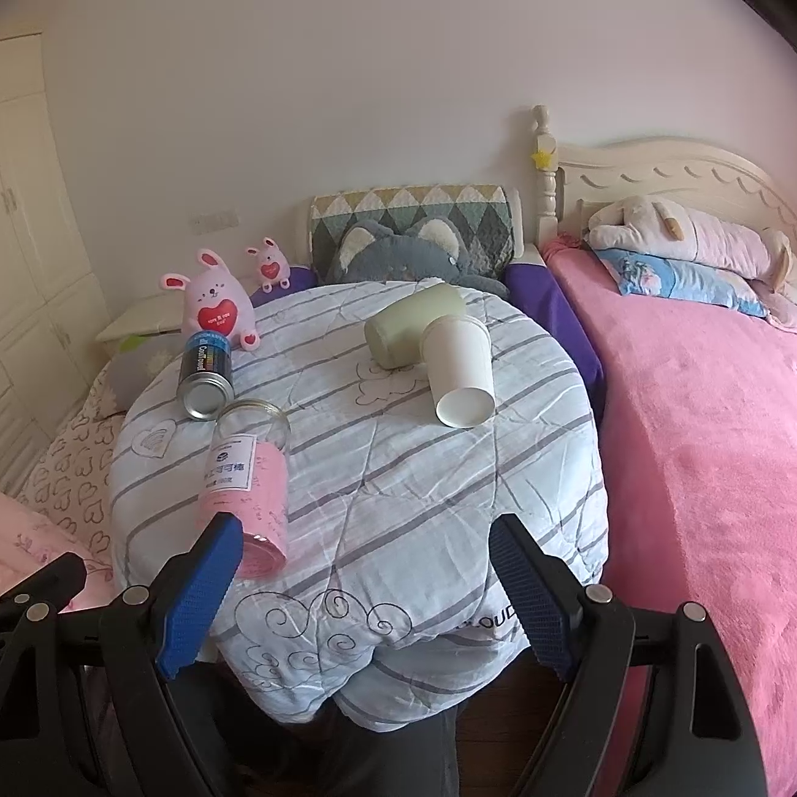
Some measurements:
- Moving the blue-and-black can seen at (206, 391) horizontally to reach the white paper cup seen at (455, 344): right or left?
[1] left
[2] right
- 2
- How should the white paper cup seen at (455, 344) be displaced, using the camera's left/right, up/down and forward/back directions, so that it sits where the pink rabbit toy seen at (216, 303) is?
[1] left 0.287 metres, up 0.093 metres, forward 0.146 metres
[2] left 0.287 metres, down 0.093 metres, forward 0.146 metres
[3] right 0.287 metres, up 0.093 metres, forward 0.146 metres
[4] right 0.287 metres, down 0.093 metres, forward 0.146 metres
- 1
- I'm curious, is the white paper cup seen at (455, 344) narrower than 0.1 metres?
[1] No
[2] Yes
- 2
